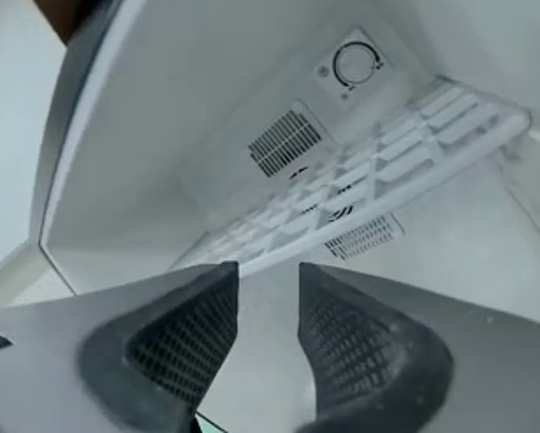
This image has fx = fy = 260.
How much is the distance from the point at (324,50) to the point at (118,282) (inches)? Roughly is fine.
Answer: 13
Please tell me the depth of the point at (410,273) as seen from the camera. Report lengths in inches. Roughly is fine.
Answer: 13
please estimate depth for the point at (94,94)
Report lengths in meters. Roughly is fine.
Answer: 0.09
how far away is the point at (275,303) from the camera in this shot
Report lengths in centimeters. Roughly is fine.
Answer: 43
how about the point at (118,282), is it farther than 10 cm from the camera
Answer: Yep.
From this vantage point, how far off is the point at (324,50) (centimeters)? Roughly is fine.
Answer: 21
